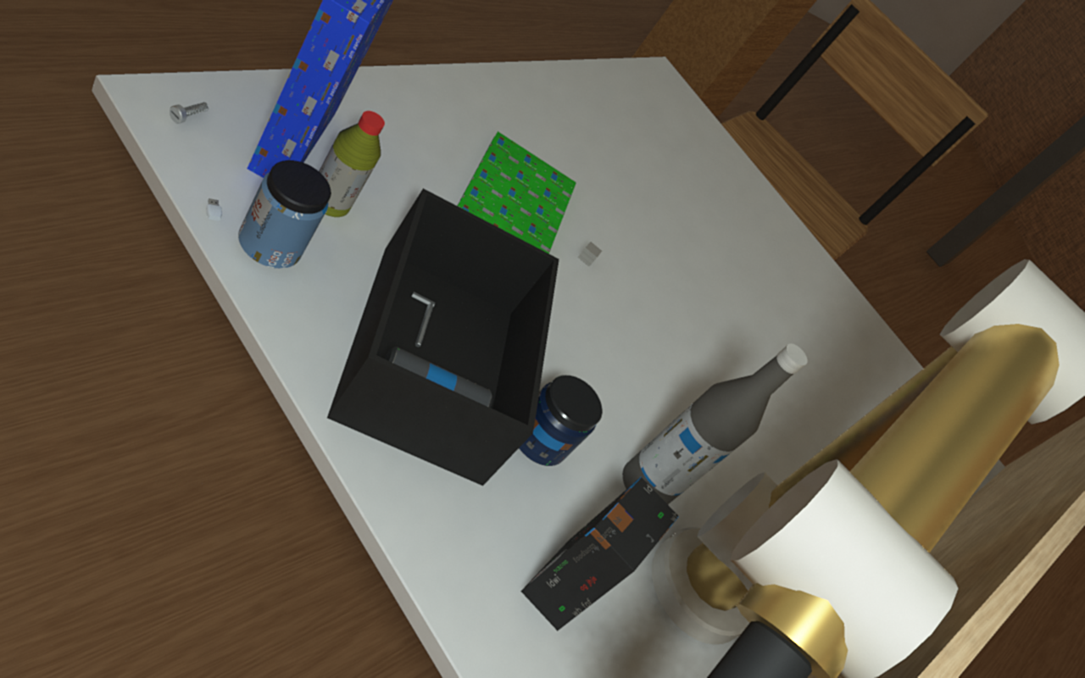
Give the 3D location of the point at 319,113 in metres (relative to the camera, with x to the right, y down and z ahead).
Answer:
(-0.270, -0.274, 1.233)

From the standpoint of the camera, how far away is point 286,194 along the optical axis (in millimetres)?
1152

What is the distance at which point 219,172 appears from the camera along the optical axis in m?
1.282

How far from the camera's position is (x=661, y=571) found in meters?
1.229

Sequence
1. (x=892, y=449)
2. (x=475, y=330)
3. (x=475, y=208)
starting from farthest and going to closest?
(x=475, y=208) → (x=475, y=330) → (x=892, y=449)

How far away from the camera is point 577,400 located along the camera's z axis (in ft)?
4.019

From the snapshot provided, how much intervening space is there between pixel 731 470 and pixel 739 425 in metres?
0.273

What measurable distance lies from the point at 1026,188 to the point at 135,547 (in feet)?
10.269

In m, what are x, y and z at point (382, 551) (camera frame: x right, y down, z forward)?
(-0.170, 0.225, 1.078)

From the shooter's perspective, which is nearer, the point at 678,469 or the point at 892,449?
the point at 892,449

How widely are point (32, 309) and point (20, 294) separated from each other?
0.036 meters

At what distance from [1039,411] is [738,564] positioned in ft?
1.325

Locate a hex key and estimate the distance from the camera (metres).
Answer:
[425, 317], 1.302 metres

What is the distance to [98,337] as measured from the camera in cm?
180.0

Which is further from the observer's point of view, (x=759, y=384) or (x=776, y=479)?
(x=776, y=479)

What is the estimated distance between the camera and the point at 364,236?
1348mm

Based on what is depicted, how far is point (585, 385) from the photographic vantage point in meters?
1.248

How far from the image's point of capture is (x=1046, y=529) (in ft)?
3.046
